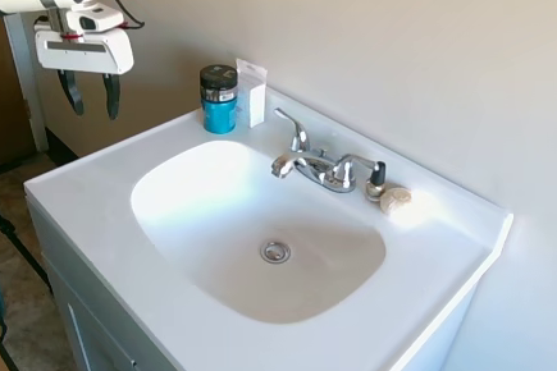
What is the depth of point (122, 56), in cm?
88.8
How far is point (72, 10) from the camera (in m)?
0.862
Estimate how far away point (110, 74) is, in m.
0.919
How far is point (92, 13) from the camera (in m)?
0.871
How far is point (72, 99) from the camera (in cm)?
98.5
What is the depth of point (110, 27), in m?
0.872
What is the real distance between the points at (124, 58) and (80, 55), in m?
0.090
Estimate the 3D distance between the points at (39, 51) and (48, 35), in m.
0.048
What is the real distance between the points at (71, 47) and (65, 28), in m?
0.056
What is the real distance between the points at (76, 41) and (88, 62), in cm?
4.2
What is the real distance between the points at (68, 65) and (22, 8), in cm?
17.5
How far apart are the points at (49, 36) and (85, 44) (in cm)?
8.2
